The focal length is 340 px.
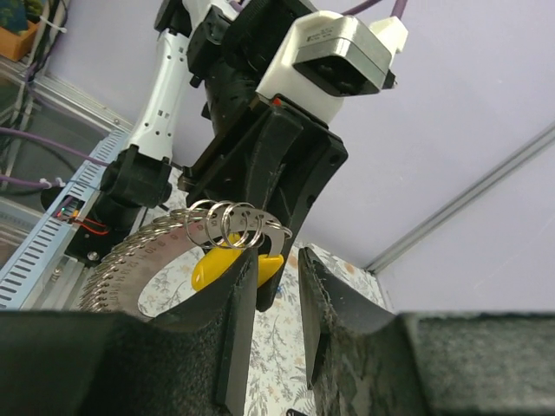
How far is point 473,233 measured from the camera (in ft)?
2.904

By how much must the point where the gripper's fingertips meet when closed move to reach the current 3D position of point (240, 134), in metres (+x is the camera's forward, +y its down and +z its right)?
(0.069, -0.068, -0.025)

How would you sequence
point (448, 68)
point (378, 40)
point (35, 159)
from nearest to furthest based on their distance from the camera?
point (378, 40), point (35, 159), point (448, 68)

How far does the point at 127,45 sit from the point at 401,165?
0.687 m

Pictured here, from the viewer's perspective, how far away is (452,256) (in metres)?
0.909

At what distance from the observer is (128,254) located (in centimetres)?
16.6

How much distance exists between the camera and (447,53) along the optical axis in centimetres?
71.0

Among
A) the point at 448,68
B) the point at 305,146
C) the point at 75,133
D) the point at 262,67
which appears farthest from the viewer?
the point at 448,68

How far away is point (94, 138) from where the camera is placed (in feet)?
2.289

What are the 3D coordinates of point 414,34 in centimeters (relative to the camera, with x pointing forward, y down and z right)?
(68.3, -36.2, 27.3)

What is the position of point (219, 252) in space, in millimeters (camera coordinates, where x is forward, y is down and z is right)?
(202, 24, -36)

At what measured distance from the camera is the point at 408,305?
95.2 centimetres

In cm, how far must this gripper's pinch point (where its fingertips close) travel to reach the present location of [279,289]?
59.2

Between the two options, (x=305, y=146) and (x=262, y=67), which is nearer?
(x=305, y=146)

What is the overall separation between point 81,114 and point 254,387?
629 mm

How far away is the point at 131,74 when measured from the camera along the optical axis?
27.75 inches

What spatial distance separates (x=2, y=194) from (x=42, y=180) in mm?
53

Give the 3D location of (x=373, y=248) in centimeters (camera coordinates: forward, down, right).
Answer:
(107.0, 11.5, 29.2)

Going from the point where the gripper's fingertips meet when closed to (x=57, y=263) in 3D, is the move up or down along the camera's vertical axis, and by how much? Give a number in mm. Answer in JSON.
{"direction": "down", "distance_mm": 51}

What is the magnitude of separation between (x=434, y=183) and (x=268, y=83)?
2.745 ft

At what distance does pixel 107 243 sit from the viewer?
0.518 meters

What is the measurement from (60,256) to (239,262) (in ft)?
1.478

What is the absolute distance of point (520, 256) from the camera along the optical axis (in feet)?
2.511

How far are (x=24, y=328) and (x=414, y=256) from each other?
42.22 inches

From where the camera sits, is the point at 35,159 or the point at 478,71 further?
the point at 478,71

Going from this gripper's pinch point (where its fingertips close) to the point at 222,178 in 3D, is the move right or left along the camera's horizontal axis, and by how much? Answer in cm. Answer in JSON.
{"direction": "left", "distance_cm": 3.7}

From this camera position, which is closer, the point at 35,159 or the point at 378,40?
the point at 378,40
